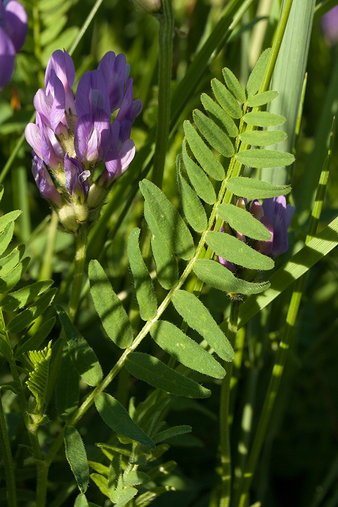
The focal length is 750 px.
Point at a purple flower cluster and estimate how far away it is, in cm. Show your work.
Pixel: (81, 133)
Opposite edges: (66, 227), (107, 52)
Apparent size = √((107 − 66)² + (227 − 52)²) = 180 px
True size ≈ 2.6 cm
Depth = focal length × true size / apparent size = 750 × 2.6 / 180 = 10.8 cm
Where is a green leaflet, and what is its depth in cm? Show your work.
Pixel: (141, 279)
Opposite edges: (131, 231), (149, 318)
Apparent size = √((149 − 131)² + (318 − 231)²) = 89 px
True size ≈ 1.3 cm
Depth = focal length × true size / apparent size = 750 × 1.3 / 89 = 11.0 cm
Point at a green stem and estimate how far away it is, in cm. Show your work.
Pixel: (77, 272)
Opposite edges: (71, 321), (83, 224)
Apparent size = √((83 − 71)² + (321 − 224)²) = 98 px
True size ≈ 1.5 cm
Depth = focal length × true size / apparent size = 750 × 1.5 / 98 = 11.5 cm
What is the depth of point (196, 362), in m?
0.101
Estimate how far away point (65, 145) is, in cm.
11.1
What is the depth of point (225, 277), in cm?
10.2
